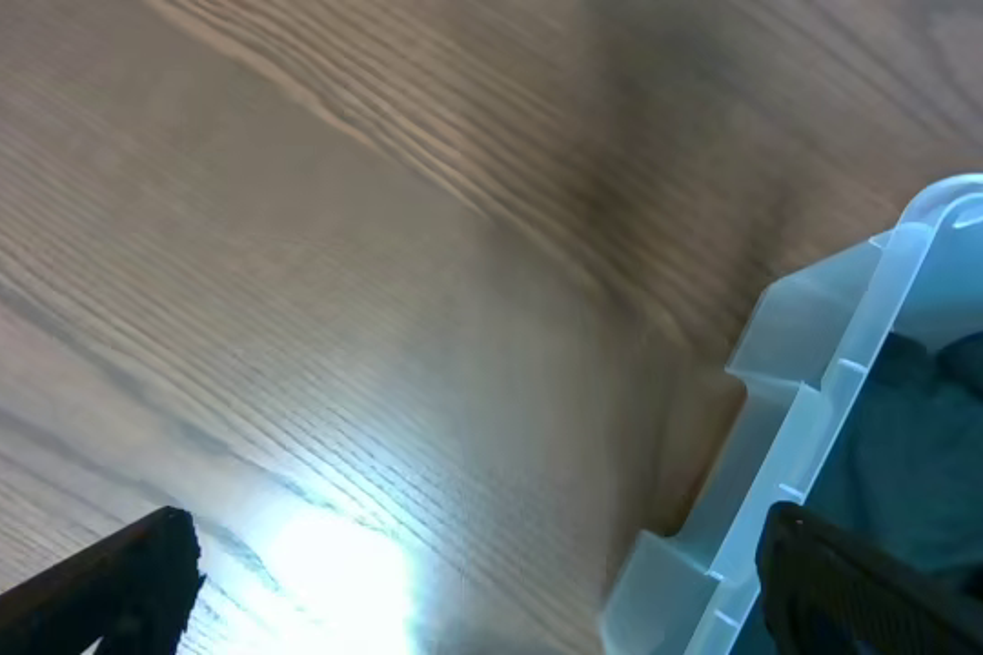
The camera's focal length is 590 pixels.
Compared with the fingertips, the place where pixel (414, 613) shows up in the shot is lower.
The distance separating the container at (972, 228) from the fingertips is 25.1 centimeters.
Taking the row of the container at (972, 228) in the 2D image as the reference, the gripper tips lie below it.
